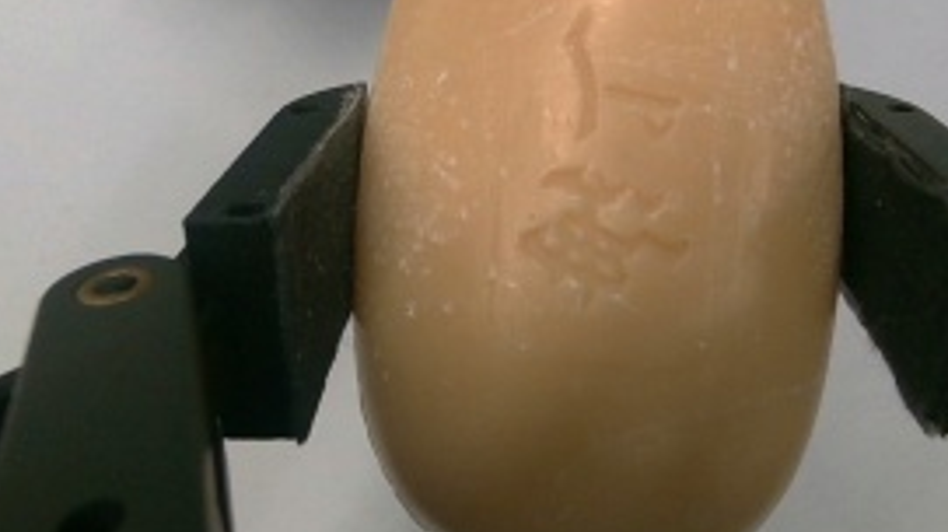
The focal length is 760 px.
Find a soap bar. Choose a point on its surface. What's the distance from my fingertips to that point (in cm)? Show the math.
Where the fingertips would meet: pixel (579, 125), depth ≈ 10.8 cm
Soap bar: pixel (599, 222), depth ≈ 7.9 cm
Forward = object depth - fingertip depth = 7.9 - 10.8 = -2.9 cm
Right of the fingertips ≈ 0.1 cm
Down from the fingertips ≈ 1.1 cm
Straight-line distance = √(forward² + right² + down²) = √((-2.9)² + 0.1² + 1.1²) = 3.1 cm
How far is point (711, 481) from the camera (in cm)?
8.2
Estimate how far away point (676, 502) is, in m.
0.081
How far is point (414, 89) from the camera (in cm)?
8.9
